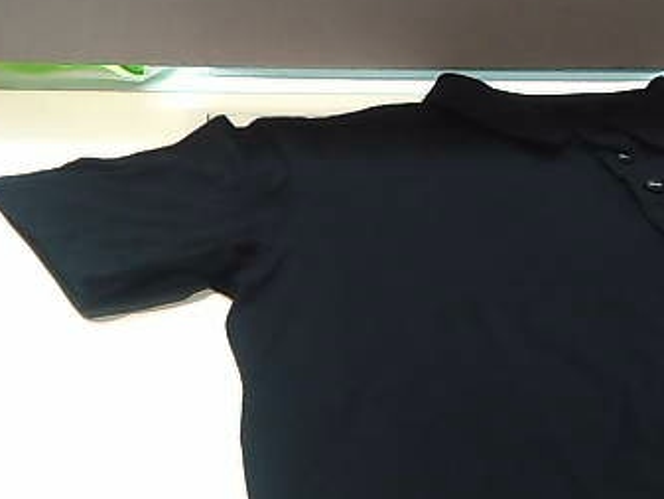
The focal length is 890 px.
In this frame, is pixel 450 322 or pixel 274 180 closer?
pixel 450 322

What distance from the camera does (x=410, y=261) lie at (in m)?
0.446

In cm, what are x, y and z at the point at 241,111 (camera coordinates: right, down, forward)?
(-6.3, -9.5, 62.5)

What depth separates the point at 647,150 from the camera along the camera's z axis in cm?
56.2

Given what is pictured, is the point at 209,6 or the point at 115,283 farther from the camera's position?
the point at 209,6

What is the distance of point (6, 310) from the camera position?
1.324 ft

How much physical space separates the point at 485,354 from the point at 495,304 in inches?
1.56

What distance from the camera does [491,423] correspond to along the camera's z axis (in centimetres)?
34.2

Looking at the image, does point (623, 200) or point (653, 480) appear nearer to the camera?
point (653, 480)

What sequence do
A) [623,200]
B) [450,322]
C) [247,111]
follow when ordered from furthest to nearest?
[247,111]
[623,200]
[450,322]

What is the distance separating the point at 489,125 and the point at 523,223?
12.6cm

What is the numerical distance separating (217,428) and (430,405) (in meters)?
0.084

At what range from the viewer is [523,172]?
0.541 metres

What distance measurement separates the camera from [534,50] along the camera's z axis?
686 millimetres

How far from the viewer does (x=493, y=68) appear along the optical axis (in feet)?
2.269

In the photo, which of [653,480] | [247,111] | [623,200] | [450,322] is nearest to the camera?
[653,480]

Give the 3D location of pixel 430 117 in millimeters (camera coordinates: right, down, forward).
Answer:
(67, -89, 610)

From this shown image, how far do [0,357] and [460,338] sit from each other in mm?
195

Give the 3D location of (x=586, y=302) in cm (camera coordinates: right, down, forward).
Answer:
(11.9, 2.5, 41.9)

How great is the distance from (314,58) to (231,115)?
94 mm

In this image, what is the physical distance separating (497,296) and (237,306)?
0.122 m

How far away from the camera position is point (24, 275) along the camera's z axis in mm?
430

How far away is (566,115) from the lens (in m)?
0.602
